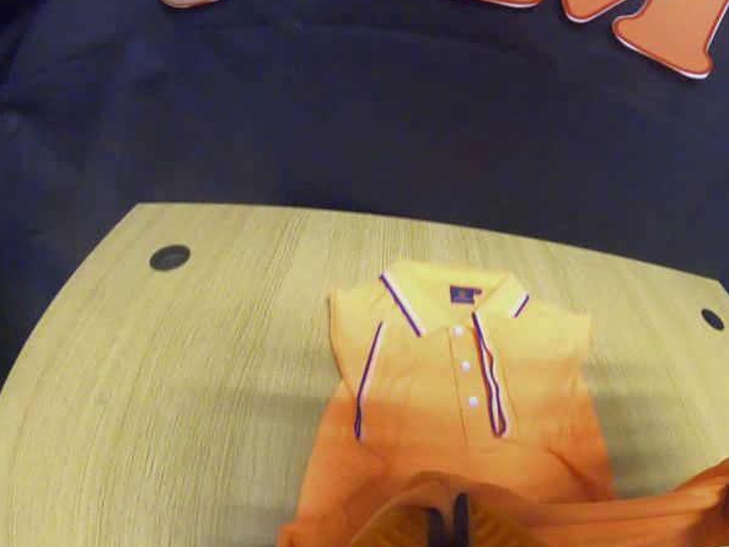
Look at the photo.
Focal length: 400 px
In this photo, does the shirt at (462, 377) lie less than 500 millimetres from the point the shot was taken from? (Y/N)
Y
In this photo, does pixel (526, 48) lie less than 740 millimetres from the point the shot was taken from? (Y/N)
Y
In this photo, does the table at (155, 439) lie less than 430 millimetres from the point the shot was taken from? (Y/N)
Y
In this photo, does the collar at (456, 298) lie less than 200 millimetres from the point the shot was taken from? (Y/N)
N
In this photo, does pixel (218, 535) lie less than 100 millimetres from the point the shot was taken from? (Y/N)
N
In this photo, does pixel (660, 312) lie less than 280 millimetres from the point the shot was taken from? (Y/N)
N
